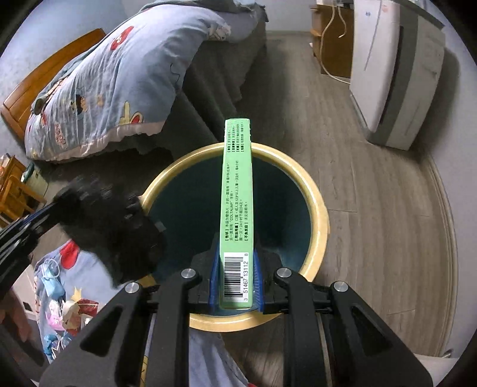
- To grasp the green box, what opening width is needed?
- Roughly 0.019 meters.
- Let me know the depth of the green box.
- It's 0.097 meters away.
